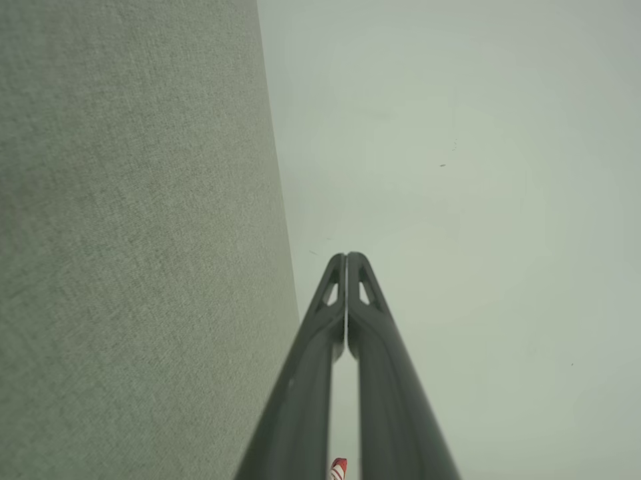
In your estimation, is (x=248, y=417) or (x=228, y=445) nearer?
(x=228, y=445)

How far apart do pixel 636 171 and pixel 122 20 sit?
2.134 feet

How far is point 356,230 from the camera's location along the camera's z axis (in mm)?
608

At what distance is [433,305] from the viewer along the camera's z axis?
62.3 centimetres

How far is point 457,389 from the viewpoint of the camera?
0.670 m

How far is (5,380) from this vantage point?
4.53 inches

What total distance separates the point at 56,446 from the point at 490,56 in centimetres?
61.3

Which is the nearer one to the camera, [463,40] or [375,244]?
[463,40]

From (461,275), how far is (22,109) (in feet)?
1.997

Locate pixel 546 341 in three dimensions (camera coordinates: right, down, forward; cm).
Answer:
(44.8, 20.0, 59.3)

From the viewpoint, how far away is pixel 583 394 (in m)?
0.617

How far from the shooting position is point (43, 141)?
130 millimetres

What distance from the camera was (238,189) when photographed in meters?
0.301

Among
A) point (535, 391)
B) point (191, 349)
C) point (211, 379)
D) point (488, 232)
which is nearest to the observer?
point (191, 349)

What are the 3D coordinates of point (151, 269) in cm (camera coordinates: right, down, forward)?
(-9.4, 1.7, 18.5)

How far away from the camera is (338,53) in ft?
1.628

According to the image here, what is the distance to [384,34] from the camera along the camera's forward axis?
47.9cm

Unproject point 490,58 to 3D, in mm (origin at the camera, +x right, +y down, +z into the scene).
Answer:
(254, -272, 467)

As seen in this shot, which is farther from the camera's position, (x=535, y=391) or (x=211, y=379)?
(x=535, y=391)

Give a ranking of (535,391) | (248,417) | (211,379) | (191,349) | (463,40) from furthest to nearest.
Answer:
(535,391) > (463,40) > (248,417) > (211,379) > (191,349)

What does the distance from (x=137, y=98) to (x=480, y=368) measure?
0.726m

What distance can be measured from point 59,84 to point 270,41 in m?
0.433

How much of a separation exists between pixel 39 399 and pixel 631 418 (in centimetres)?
98.8
